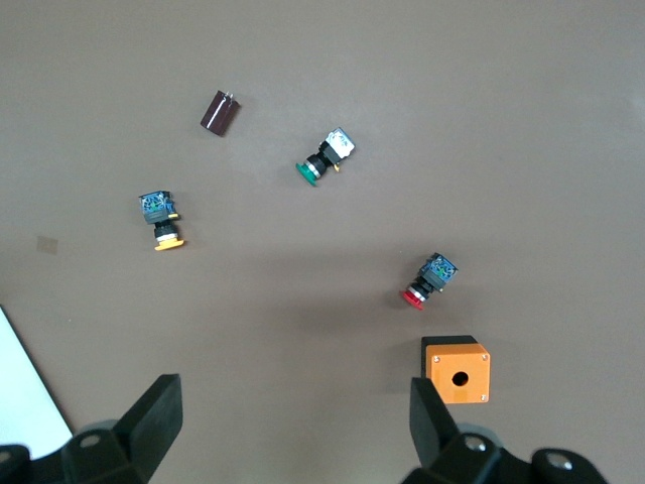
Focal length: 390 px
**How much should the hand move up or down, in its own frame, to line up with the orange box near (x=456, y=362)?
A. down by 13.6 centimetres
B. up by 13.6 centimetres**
A. down by 13.6 centimetres

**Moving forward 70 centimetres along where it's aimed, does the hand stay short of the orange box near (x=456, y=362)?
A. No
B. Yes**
A. No

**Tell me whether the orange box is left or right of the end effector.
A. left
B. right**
B. right

